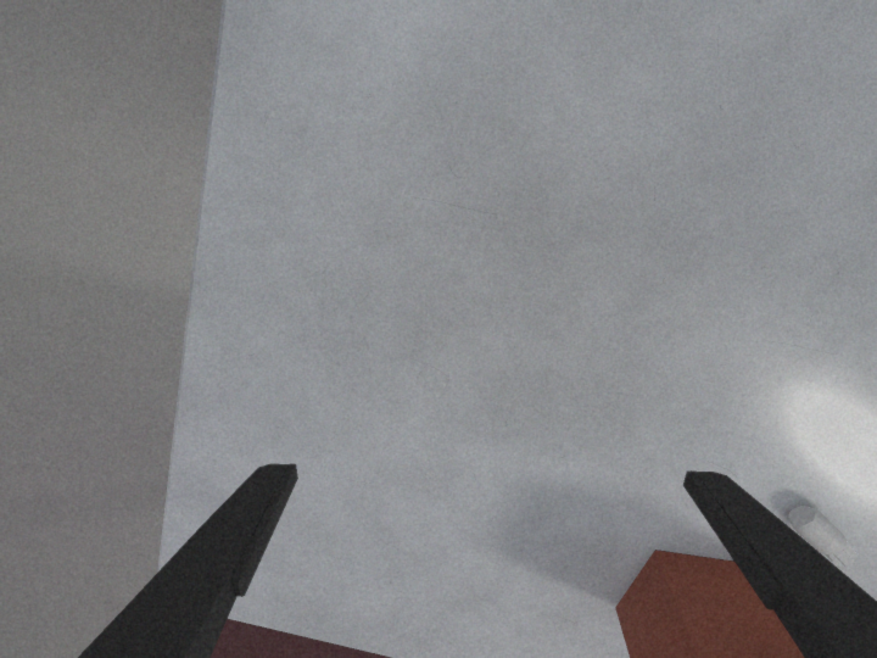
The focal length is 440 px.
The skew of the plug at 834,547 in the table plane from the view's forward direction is 52 deg.
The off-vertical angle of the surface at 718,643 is 0 deg.
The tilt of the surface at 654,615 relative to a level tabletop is 90 deg.
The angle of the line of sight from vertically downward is 30 deg.
